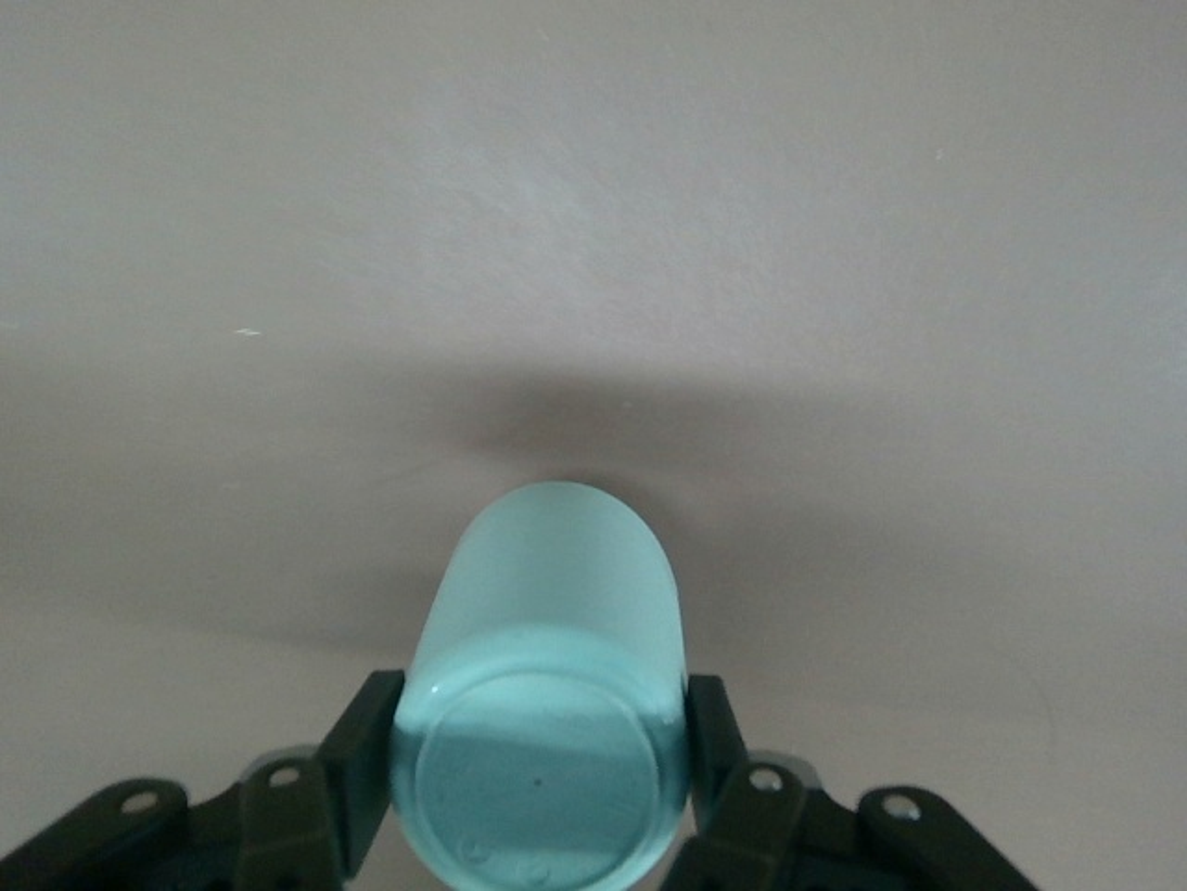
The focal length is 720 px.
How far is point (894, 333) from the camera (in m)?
0.26
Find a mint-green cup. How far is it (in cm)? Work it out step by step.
Location: (542, 747)
Opposite edges: (405, 686), (683, 686)
Apparent size = 683 - 405 = 278 px
Physical size ≈ 5.3 cm
Distance = focal length · physical size / apparent size = 720 · 5.3 / 278 = 13.7 cm
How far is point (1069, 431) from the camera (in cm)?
26.1
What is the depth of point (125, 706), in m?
0.28
